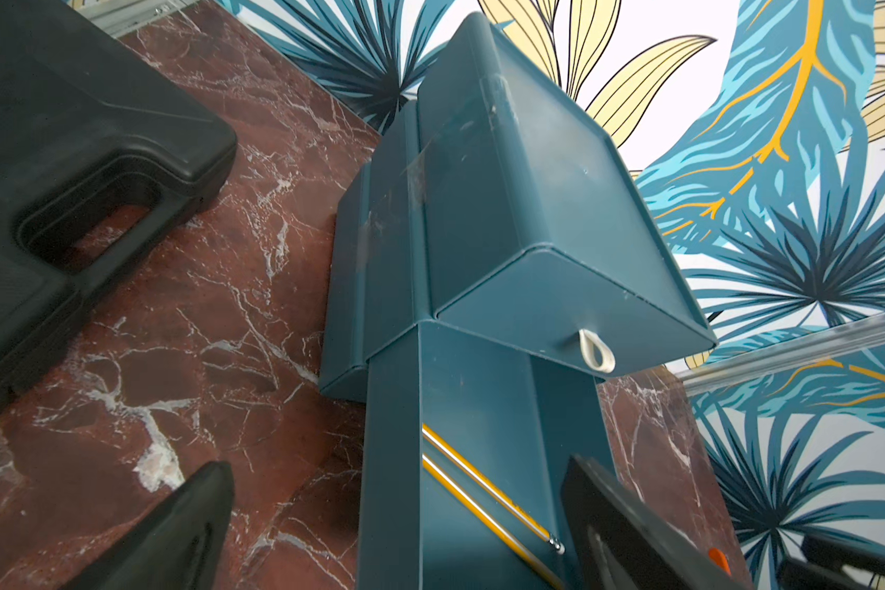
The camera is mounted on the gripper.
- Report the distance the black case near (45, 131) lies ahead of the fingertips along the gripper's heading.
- 0.154 m.
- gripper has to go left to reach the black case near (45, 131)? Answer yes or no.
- Yes.
